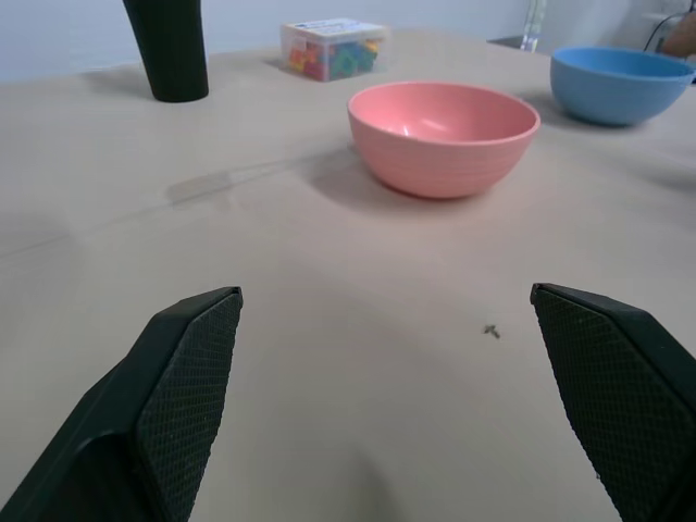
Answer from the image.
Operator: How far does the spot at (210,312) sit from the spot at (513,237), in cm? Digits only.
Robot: 23.2
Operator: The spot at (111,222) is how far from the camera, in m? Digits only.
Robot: 0.291
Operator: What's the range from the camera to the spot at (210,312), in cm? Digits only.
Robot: 8.2
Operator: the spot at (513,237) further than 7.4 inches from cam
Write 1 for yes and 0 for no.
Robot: 1
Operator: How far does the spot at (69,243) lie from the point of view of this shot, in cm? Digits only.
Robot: 27.2
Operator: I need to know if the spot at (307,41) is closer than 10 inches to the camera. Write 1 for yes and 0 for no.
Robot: 0
